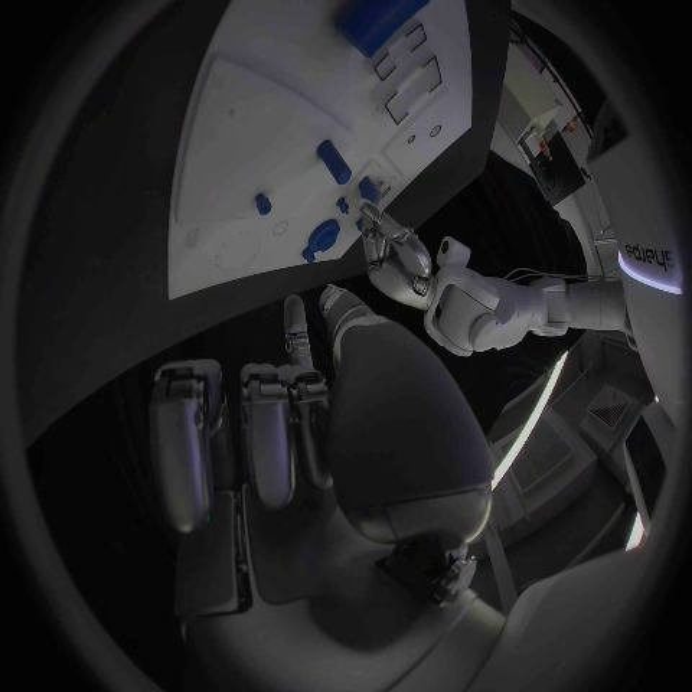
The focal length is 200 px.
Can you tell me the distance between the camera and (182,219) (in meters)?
0.11

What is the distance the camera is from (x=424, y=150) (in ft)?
0.80

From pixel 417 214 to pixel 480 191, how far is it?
3.139 ft

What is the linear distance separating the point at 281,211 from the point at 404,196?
32.8 centimetres

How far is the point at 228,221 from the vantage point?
166mm

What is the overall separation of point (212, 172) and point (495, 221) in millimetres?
1577

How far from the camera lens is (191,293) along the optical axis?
0.707 feet

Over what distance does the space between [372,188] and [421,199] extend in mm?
329

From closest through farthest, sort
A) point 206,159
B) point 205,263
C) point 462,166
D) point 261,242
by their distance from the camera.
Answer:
point 206,159 → point 205,263 → point 261,242 → point 462,166

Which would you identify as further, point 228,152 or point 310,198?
point 310,198

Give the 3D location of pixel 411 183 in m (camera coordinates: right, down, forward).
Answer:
(0.152, -0.280, 0.347)

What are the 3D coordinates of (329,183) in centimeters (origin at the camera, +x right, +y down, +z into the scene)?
(-1.5, -16.8, 21.8)

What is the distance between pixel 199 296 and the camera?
0.23 meters

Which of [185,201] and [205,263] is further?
[205,263]

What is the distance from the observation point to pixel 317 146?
144 millimetres

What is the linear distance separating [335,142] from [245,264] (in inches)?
7.02

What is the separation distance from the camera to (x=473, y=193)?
0.97 m

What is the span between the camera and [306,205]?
217 mm

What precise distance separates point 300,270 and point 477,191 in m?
1.36

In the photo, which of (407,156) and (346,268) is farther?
(346,268)

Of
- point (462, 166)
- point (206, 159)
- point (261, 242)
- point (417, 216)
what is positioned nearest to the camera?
point (206, 159)

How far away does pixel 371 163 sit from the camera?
0.727 feet

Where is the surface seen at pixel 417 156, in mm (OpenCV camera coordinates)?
(127, -252, 249)
